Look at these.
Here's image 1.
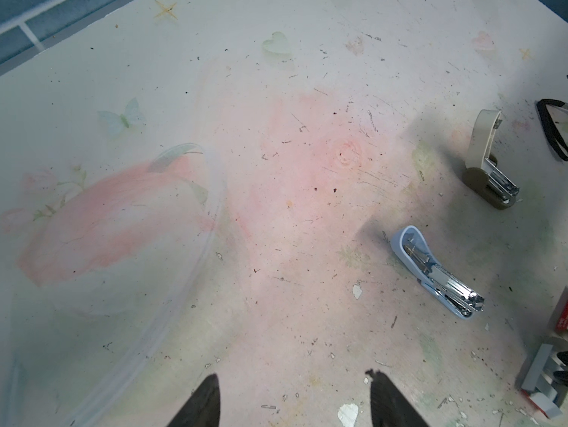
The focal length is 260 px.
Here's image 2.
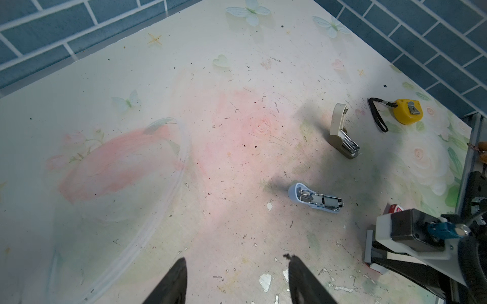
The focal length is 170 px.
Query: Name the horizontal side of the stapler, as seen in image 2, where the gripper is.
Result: Left.
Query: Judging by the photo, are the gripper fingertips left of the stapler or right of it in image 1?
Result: Left.
